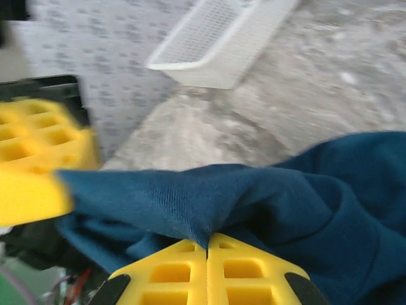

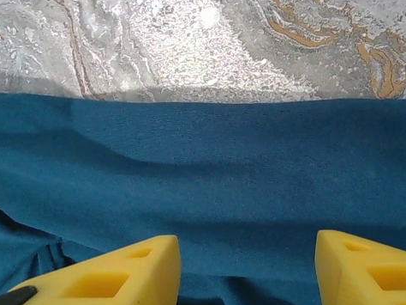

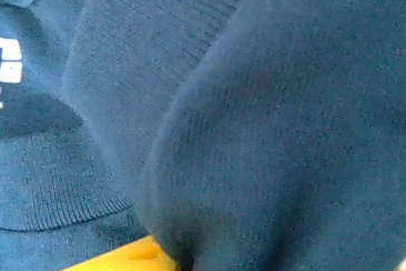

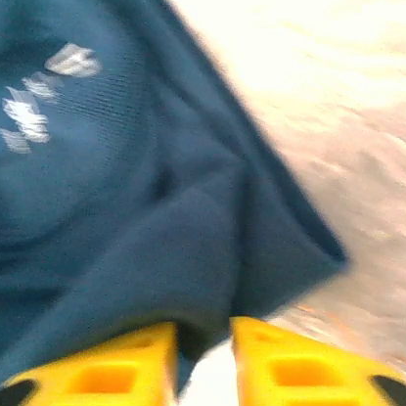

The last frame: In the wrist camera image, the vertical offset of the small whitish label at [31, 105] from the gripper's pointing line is 2 inches up.
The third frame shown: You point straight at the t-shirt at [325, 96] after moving 1 inch to the right and 2 inches up.
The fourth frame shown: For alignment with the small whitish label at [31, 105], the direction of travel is left.
